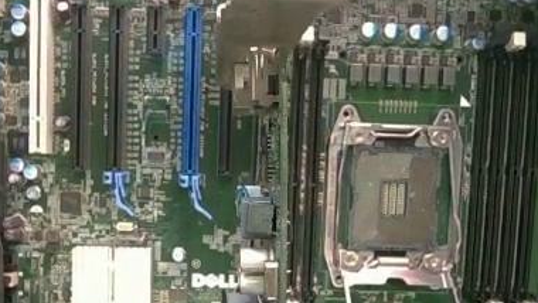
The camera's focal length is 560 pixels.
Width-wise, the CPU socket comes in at 3in.
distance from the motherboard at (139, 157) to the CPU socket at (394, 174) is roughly 6in
